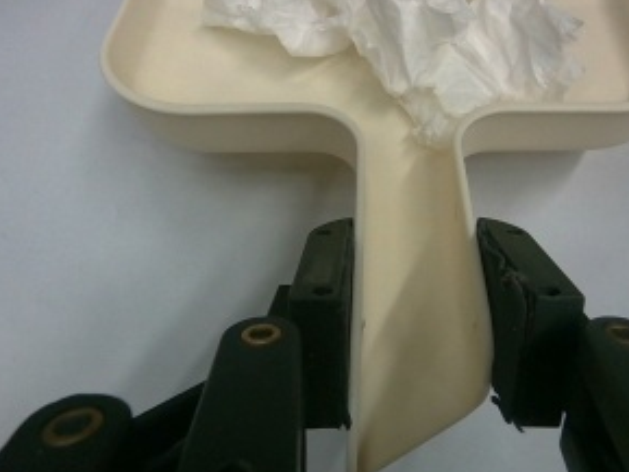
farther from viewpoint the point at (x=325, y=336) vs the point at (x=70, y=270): The point at (x=70, y=270)
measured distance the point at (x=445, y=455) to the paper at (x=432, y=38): 129 millimetres
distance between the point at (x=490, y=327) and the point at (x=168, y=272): 108 millimetres
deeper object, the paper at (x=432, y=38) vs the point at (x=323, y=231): The paper at (x=432, y=38)
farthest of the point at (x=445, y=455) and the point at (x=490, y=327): The point at (x=445, y=455)
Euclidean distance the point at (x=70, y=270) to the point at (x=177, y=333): 42 millimetres
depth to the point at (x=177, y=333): 152 millimetres
